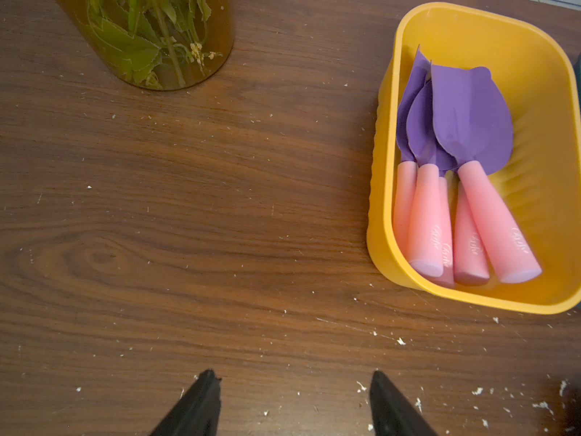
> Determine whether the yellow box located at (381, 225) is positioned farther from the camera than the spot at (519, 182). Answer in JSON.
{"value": false}
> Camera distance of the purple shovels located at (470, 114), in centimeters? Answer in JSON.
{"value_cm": 24.1}
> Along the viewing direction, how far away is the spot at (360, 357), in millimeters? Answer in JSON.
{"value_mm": 210}
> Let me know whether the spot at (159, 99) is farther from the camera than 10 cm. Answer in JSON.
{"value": true}
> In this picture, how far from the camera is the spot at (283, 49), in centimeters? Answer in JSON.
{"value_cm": 28.5}
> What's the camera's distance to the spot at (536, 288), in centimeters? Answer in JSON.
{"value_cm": 19.2}
